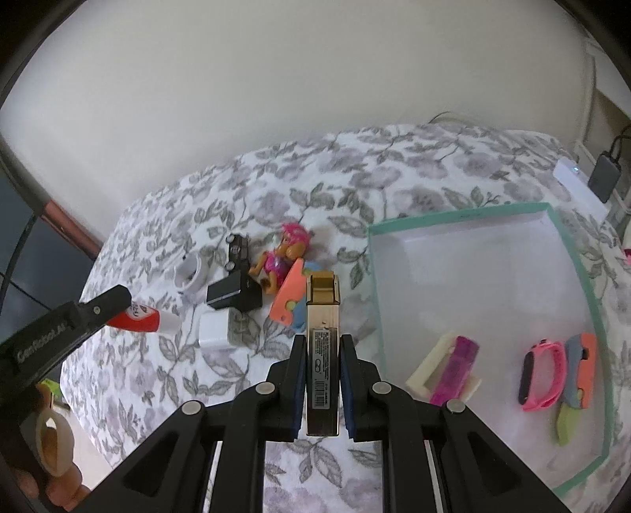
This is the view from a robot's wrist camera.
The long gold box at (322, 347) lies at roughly 108 mm from the camera.
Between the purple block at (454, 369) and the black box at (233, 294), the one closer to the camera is the purple block.
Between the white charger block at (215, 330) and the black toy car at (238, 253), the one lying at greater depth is the black toy car.
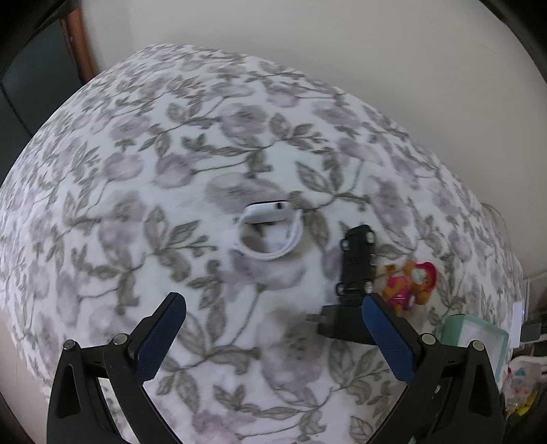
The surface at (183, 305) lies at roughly 106 mm from the camera.
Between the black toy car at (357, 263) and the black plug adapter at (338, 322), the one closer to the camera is the black plug adapter.
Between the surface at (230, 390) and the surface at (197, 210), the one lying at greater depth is the surface at (197, 210).
